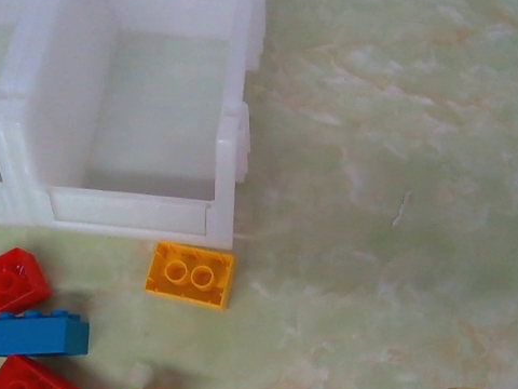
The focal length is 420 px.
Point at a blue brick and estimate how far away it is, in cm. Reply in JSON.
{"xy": [60, 332], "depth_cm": 23.1}
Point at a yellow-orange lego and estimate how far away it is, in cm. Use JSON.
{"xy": [190, 275], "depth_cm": 25.5}
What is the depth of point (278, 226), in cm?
27.6
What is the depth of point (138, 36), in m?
0.319
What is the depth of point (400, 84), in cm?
30.3
